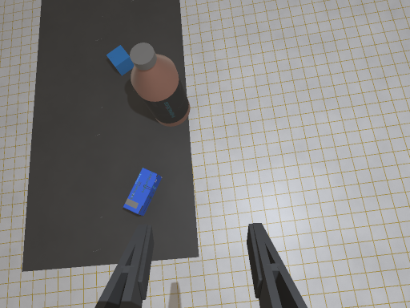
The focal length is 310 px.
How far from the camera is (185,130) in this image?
0.521 m

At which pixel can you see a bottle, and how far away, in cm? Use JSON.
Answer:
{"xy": [158, 85], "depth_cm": 40.4}

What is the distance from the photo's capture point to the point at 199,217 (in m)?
0.481

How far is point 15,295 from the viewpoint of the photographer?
0.482 meters

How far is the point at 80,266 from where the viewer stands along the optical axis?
1.579 feet

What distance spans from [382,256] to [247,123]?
0.274m

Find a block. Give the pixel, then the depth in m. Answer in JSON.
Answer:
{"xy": [121, 60], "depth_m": 0.535}

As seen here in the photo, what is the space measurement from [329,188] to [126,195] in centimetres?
31.7

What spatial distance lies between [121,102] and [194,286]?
32.7 centimetres

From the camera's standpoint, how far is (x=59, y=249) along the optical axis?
492 millimetres

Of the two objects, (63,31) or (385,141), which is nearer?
(385,141)

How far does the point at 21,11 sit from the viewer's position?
24.78 inches

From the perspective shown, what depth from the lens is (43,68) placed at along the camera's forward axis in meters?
0.586

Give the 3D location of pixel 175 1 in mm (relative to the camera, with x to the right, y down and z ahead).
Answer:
(-57, -291, 592)

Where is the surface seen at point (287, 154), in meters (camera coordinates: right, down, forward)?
(0.131, 0.001, 0.491)

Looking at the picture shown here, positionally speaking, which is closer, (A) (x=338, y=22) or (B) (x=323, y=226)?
(B) (x=323, y=226)

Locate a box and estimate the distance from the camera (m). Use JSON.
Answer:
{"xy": [143, 191], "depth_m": 0.474}

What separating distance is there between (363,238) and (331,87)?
0.242m

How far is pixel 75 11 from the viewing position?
2.010ft
